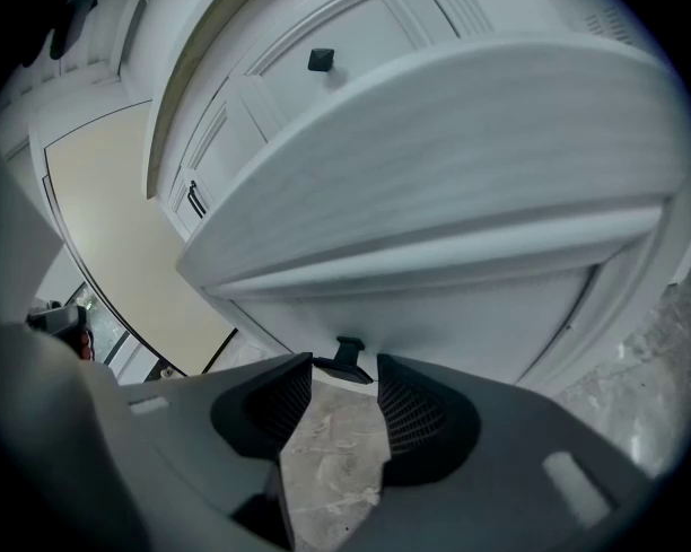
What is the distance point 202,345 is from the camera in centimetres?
69.6

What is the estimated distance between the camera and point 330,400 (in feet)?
1.270

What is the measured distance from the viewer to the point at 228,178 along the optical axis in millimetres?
284

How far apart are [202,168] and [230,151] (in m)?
0.126

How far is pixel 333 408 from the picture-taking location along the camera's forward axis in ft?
1.203

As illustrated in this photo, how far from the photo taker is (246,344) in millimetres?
714

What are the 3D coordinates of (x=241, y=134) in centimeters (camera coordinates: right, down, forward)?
(-18.0, -24.2, 21.2)

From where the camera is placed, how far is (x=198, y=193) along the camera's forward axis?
344mm

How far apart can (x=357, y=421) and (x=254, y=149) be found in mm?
583

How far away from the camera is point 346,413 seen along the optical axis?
34.6 centimetres

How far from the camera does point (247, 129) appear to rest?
0.203 m

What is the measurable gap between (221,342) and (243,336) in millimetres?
157

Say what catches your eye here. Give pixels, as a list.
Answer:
- black knob [320, 60]

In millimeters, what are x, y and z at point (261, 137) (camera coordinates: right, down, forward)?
(-135, -221, 208)
